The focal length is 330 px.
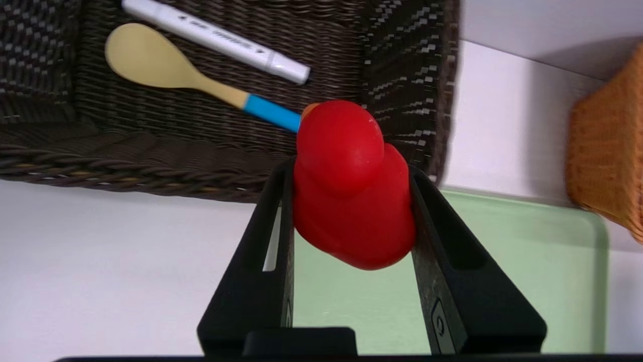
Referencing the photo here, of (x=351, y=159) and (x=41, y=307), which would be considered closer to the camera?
(x=351, y=159)

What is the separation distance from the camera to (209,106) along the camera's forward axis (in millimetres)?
262

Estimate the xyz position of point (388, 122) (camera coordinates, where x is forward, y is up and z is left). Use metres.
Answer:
(0.269, 0.050, -0.056)

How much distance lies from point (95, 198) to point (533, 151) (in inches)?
17.51

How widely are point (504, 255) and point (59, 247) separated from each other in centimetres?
41.6

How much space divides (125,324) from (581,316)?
0.48m

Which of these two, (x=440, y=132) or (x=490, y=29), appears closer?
(x=440, y=132)

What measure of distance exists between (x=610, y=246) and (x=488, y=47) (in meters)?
0.29

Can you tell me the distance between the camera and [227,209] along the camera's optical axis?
0.28 meters

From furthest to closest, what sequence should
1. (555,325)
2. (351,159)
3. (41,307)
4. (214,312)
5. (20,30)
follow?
1. (555,325)
2. (41,307)
3. (20,30)
4. (351,159)
5. (214,312)

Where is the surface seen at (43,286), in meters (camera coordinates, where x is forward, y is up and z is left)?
(0.242, -0.078, 0.209)

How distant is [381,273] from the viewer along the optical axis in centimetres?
31.3

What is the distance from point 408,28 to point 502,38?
0.16 m

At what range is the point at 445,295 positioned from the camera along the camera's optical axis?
0.09 meters

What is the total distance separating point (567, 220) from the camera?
37.9cm

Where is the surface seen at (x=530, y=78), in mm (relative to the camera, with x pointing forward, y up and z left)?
(379, 124, -247)

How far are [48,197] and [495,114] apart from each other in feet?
1.42

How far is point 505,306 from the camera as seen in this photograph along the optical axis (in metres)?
0.08

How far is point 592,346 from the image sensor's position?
37.3 centimetres

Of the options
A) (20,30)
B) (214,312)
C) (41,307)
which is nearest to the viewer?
(214,312)

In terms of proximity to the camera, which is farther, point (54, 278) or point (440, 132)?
point (54, 278)

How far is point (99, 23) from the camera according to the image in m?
0.25

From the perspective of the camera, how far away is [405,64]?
0.830 ft
